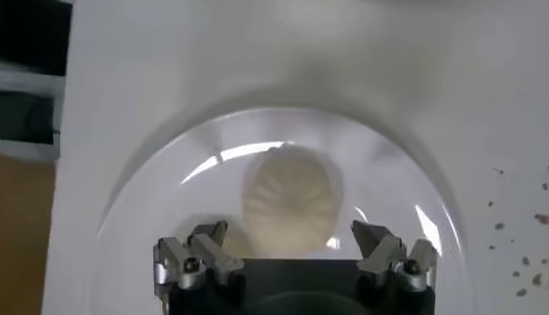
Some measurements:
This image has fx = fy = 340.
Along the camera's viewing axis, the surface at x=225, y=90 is 300 millimeters out.
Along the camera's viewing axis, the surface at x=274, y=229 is 272 millimeters out.
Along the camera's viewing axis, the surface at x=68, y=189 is 296 millimeters out.
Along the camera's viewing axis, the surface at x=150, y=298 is 287 millimeters out.
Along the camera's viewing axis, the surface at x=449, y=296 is 294 millimeters out.
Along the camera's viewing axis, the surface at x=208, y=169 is 285 millimeters out.
